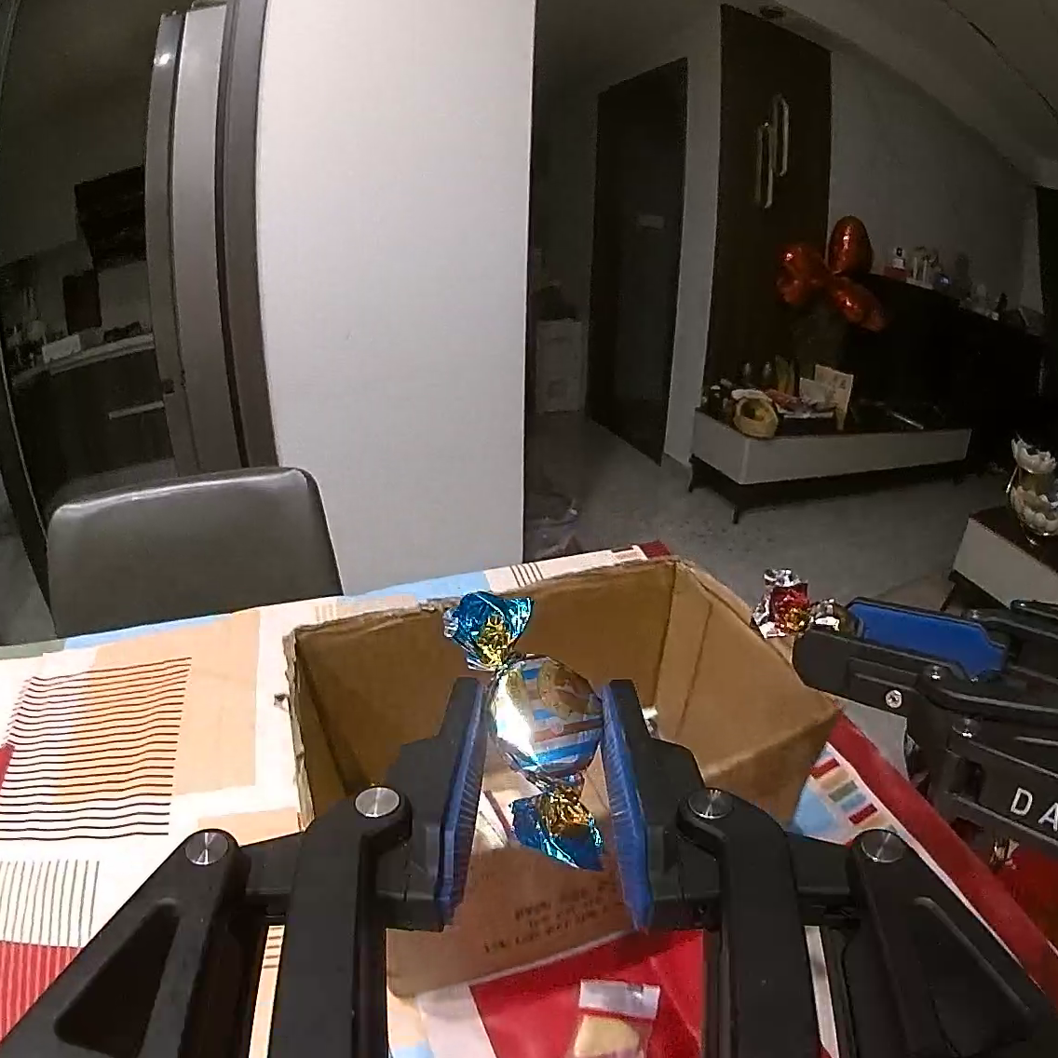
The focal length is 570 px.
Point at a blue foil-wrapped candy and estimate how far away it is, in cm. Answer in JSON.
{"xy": [547, 710], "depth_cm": 11.0}
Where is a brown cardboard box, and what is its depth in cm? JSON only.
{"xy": [371, 681], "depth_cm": 29.6}
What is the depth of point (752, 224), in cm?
204.9
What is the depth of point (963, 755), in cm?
8.2
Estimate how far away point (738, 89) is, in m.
1.71
